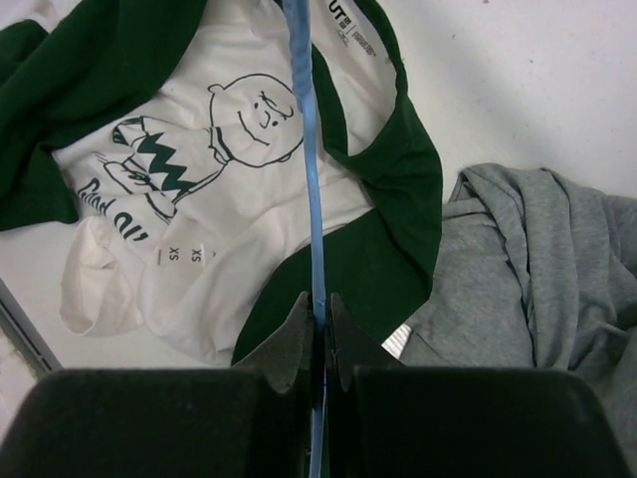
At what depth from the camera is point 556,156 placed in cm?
33.5

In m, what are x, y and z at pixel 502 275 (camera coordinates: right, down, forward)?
(0.134, 0.025, 0.292)

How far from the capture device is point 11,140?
0.276m

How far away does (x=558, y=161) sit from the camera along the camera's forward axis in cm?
33.4

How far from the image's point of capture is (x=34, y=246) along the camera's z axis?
32.5cm

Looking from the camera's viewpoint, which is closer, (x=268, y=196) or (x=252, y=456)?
(x=252, y=456)

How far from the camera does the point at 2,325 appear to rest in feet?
1.034

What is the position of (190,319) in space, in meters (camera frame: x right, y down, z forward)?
(-0.095, 0.055, 0.278)

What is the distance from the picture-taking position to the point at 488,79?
0.345 metres

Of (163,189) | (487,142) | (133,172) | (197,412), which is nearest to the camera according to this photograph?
(197,412)

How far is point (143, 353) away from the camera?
313mm

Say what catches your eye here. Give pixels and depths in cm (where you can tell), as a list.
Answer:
- hanger (314, 199)
- shirt (537, 269): 28.7 cm

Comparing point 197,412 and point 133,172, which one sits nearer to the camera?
point 197,412

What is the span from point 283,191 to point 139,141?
0.110 m

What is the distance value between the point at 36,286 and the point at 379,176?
0.963ft

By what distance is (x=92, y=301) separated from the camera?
315mm

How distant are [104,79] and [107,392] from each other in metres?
0.311

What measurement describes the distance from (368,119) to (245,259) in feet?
0.533
